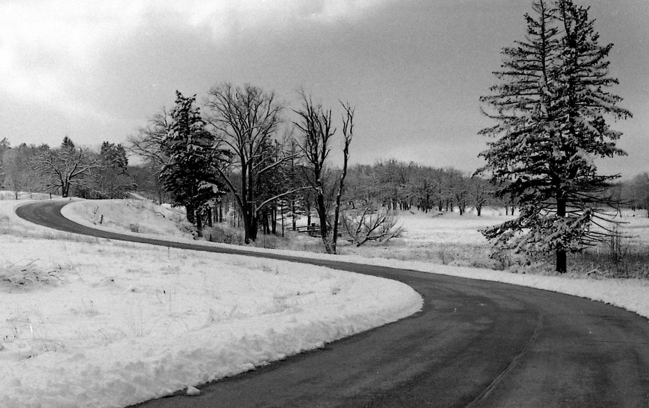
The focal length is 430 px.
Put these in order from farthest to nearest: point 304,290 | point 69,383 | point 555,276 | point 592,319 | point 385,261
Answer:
point 385,261 > point 555,276 > point 304,290 > point 592,319 > point 69,383

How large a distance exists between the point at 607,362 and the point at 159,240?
85.6 ft

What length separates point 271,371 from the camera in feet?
18.5

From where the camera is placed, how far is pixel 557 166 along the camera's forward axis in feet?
66.3

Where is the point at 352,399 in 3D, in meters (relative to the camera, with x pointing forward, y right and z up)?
(4.63, 0.31, -2.12)

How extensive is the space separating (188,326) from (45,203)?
44241mm

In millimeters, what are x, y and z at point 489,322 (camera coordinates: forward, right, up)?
(9031, 3489, -2511)

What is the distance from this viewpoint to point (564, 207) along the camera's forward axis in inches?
808

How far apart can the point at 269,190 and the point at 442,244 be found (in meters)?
25.9

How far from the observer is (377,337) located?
297 inches

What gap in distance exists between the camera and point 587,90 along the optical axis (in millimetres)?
20172

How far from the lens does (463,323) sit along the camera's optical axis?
8.94 meters

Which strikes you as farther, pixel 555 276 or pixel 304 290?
pixel 555 276

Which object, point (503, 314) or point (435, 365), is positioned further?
point (503, 314)

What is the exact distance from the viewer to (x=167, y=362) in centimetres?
538

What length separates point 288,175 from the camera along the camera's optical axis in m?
60.3

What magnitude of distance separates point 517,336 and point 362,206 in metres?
35.9

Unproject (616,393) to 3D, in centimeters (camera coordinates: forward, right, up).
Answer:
(486, 333, -216)

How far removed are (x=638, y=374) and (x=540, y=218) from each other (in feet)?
53.0

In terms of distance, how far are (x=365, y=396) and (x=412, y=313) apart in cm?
566

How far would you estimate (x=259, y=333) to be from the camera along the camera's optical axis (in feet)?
22.5

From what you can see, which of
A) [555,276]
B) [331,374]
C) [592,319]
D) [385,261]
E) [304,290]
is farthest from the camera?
[385,261]
